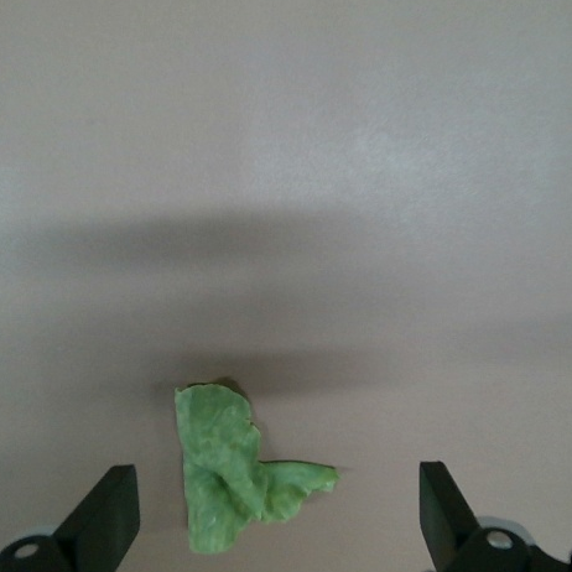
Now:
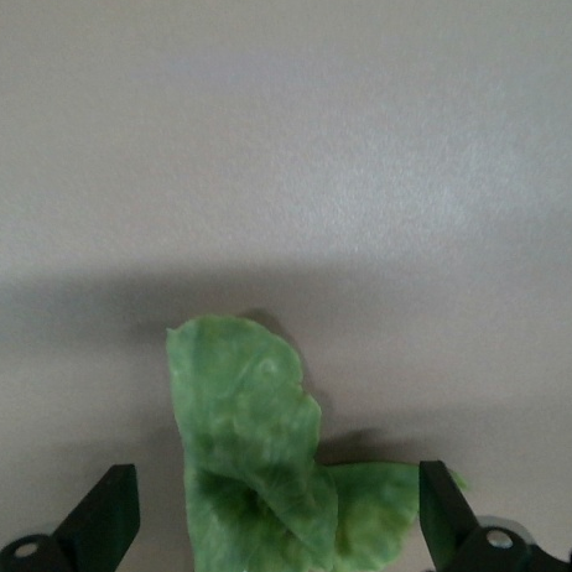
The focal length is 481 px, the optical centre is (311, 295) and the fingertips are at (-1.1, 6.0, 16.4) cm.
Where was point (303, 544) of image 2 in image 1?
[247, 505]
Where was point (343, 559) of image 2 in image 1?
[268, 513]
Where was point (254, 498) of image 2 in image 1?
[221, 480]
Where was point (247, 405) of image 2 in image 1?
[218, 432]
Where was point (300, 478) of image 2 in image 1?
[247, 470]
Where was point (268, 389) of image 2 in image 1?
[230, 423]
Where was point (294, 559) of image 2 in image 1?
[243, 512]
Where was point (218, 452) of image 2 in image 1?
[202, 456]
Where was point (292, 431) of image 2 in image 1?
[243, 446]
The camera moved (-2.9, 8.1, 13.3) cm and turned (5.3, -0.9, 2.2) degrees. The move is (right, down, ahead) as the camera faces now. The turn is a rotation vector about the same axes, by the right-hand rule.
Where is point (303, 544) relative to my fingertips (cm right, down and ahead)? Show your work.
Same point in image 1: (247, 505)
Lens distortion: small
With the camera's turn undone = (247, 505) rotated by (-5.3, 0.9, -2.2) degrees = (261, 562)
Shift in x = 261 − 303 = -42 px
Pixels from centre = 261 − 311 = -50 px
Depth = (focal length × move right − pixels from centre × move ahead) ÷ shift = (481 × (-2.9) − (-50) × 13.3) ÷ (-42) = (-1394.9 − (-665)) ÷ (-42) = -729.9 ÷ (-42) = 17.4 cm
Right of the camera = (x − centre x) × depth ÷ focal length = (303 − 311) × 17.4 ÷ 481 = -0.3 cm
Down from the camera = (y − centre y) × depth ÷ focal length = (544 − 295) × 17.4 ÷ 481 = 9.0 cm
From the fingertips = (right, down, depth) − fingertips = (-0.3, 9.0, 17.4) − (-1.1, 6.0, 16.4) = (0.8, 3.0, 1.0) cm
Would closing now pinch that exact spot? no
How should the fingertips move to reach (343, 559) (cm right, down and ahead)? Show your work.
Same point in image 1: (268, 513)
Lens distortion: small
With the camera's turn undone = (268, 513) rotated by (-5.3, 0.9, -2.2) degrees = (283, 570)
Shift in x = 283 − 343 = -60 px
Pixels from centre = 283 − 311 = -28 px
Depth = (focal length × move right − pixels from centre × move ahead) ÷ shift = (481 × (-2.9) − (-28) × 13.3) ÷ (-60) = (-1394.9 − (-372.4)) ÷ (-60) = -1022.5 ÷ (-60) = 17.0 cm
Right of the camera = (x − centre x) × depth ÷ focal length = (343 − 311) × 17.0 ÷ 481 = 1.1 cm
Down from the camera = (y − centre y) × depth ÷ focal length = (559 − 295) × 17.0 ÷ 481 = 9.3 cm
From the fingertips = (right, down, depth) − fingertips = (1.1, 9.3, 17.0) − (-1.1, 6.0, 16.4) = (2.2, 3.3, 0.6) cm
Would closing now pinch that exact spot? no
